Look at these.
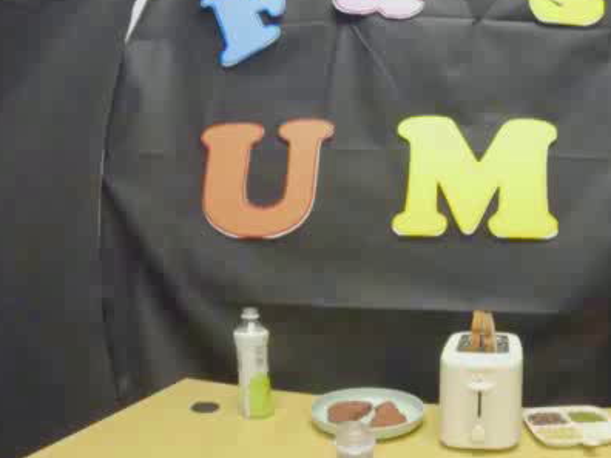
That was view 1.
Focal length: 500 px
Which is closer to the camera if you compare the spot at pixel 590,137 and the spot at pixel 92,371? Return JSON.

{"answer": "spot at pixel 590,137"}

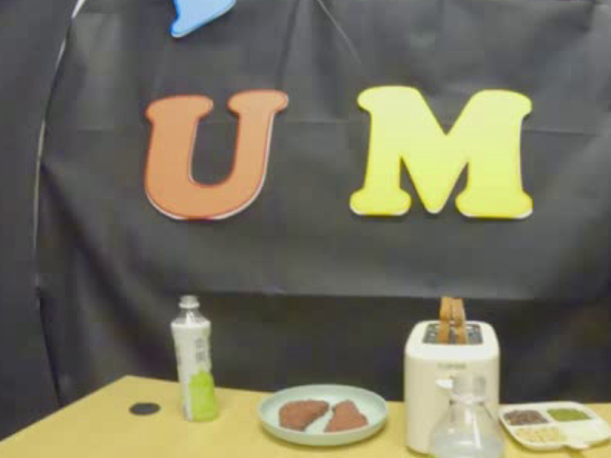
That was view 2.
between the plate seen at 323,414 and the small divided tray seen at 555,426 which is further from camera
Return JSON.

{"answer": "plate"}

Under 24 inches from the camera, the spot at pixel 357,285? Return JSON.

{"answer": false}

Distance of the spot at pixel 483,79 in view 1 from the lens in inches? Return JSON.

{"answer_in": 40}

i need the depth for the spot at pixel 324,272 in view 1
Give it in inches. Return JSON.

{"answer_in": 41}

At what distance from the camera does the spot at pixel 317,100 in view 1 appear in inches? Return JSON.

{"answer_in": 44}

